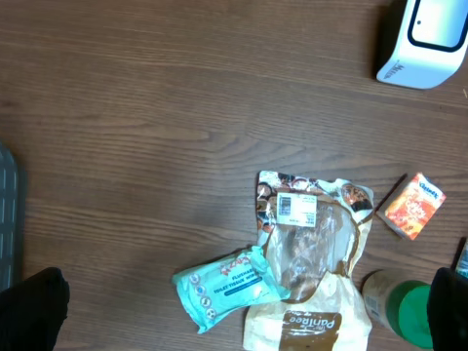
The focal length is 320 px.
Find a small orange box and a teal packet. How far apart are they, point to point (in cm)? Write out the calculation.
Small orange box: pixel (407, 211), depth ≈ 40.1 cm
Teal packet: pixel (224, 286), depth ≈ 37.4 cm
Offset across the image ≈ 24.7 cm
Depth offset = 40.1 − 37.4 = 2.7 cm
Straight-line distance = √(offset across the image² + depth offset²) = √(24.7² + 2.7²) = 24.8 cm
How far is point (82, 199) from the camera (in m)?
0.40
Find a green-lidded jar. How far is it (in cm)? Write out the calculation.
Pixel: (396, 295)
Edges: (391, 330), (416, 280)
Size in pixels = √((416 − 391)² + (330 − 280)²) = 56 px
Real size ≈ 6.1 cm
Distance = focal length × real size / size in pixels = 320 × 6.1 / 56 = 34.9 cm
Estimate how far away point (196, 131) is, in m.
0.42
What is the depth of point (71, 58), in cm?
42.2
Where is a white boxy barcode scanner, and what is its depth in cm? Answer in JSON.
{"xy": [428, 25], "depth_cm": 38.2}
